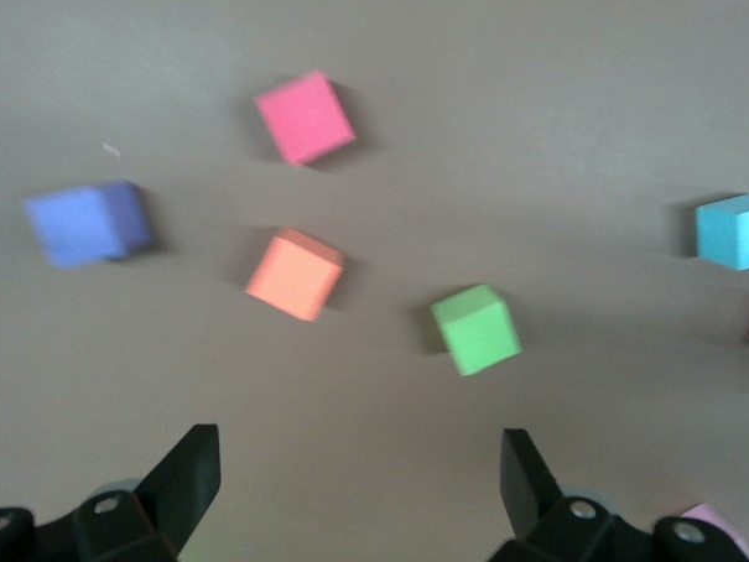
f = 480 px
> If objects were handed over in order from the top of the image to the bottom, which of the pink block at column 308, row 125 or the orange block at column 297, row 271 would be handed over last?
the orange block
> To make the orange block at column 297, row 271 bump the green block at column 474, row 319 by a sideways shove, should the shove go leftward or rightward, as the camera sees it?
rightward
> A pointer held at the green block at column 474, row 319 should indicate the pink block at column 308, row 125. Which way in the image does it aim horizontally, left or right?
left
